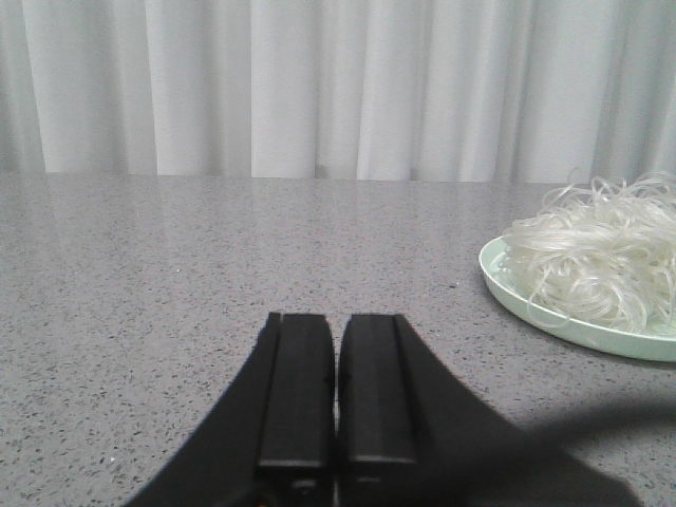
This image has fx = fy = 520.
The distance between the camera and pixel (98, 145) comes out to 72.5 centimeters.
The distance between the camera and pixel (323, 148) comes out to 74.6 centimeters.
The distance between the camera and pixel (573, 429) comes out to 24.5 centimeters.
